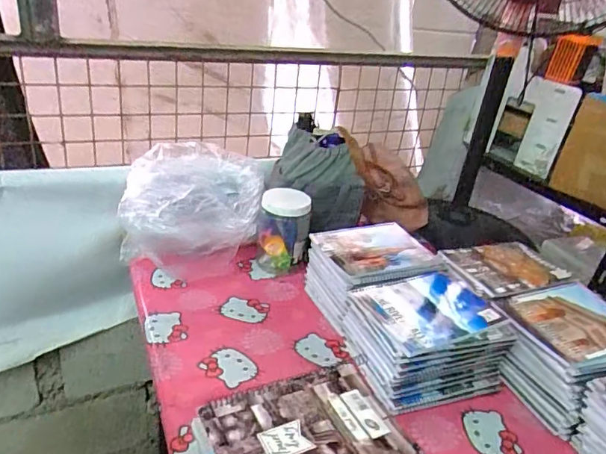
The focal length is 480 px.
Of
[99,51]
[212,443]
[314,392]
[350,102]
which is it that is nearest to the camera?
[212,443]

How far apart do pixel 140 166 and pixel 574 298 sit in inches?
31.32

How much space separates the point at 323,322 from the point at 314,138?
40.3 cm

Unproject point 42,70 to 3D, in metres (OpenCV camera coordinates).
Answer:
(-0.463, -0.279, 0.843)

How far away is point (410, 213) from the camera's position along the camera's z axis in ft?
3.668

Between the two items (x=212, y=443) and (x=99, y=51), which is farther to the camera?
(x=99, y=51)

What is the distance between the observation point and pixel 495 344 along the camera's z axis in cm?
71.4

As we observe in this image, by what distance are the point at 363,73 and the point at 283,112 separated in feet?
0.709

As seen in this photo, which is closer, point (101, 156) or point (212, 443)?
point (212, 443)

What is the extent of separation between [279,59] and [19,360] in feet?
2.791

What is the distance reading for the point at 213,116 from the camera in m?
1.107

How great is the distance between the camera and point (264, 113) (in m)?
1.117

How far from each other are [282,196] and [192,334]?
32.8cm

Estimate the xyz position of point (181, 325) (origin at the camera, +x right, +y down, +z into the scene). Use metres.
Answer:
(-0.206, 0.168, 0.814)

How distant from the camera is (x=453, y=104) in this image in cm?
131.2

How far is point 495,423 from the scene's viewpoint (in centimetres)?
70.2

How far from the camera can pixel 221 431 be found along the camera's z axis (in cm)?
49.3

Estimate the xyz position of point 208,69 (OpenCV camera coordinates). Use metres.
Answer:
(-0.201, -0.337, 1.022)

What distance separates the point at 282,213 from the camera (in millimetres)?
929

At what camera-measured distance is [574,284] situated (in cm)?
82.2

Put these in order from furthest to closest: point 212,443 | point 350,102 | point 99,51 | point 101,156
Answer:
1. point 350,102
2. point 101,156
3. point 99,51
4. point 212,443

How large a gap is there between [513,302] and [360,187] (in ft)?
1.272

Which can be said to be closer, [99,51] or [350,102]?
[99,51]
